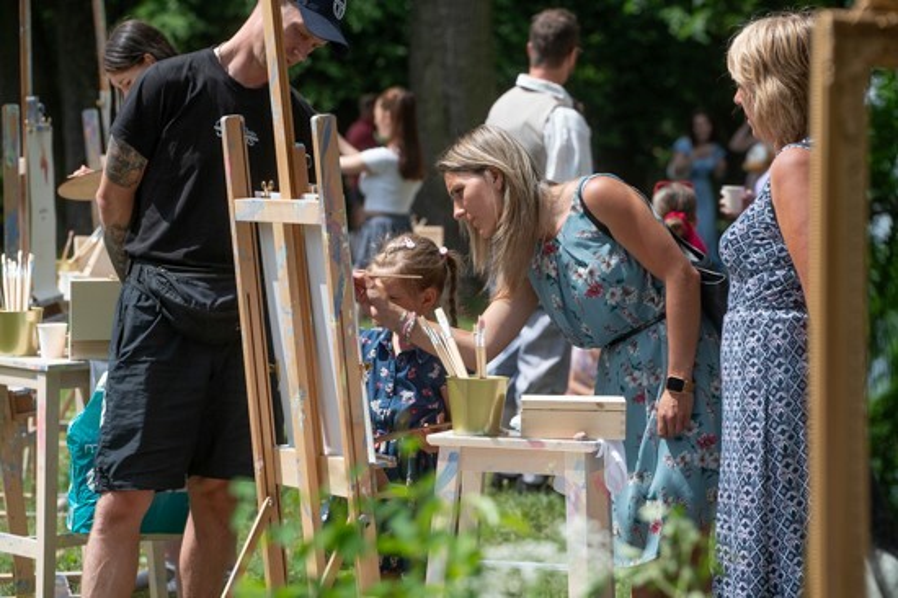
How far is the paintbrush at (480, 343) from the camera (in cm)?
610.9
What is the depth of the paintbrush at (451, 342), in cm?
621.9
